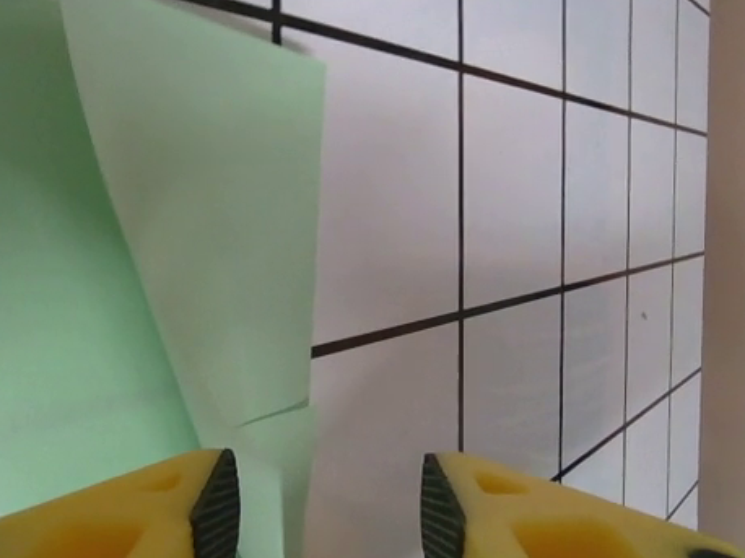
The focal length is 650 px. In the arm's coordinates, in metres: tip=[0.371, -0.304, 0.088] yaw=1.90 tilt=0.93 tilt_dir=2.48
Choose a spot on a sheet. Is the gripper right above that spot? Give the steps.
Sheet: pixel (179, 226)
Spot straight below the gripper: (74, 394)
Gap right in the image: about 0.028 m
Gap up in the image: about 0.039 m
Image right, in the arm's axes = (cos(yaw), sin(yaw)) = (cos(1.90), sin(1.90)) = (-0.323, 0.946)
Image up, in the arm's axes = (-sin(yaw), cos(yaw)) = (-0.946, -0.323)
Move = gap right * image right + gap up * image up = 0.028 * (-0.323, 0.946) + 0.039 * (-0.946, -0.323) = (-0.046, 0.014) m
New position = tip + move = (0.371, -0.304) + (-0.046, 0.014) = (0.325, -0.290) m
Distance to move = sqrt((-0.046)^2 + 0.014^2) = 0.048 m
Lined up (within 0.02 m)? 0.048 >= 0.02, so no
